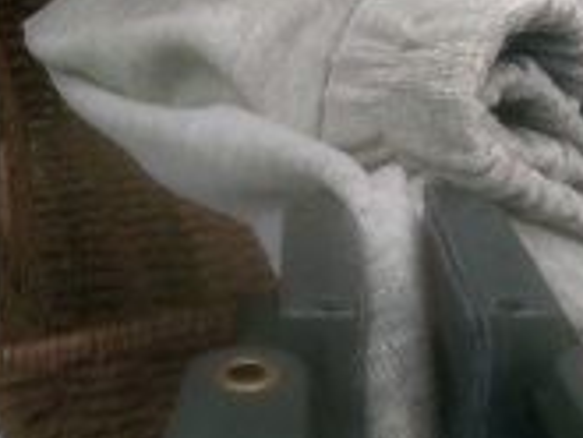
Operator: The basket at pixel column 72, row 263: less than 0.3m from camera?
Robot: Nope.
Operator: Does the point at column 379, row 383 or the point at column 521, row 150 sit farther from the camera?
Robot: point at column 521, row 150
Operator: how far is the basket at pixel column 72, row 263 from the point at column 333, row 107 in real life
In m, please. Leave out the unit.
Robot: 0.295
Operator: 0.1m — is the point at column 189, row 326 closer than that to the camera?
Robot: Nope.
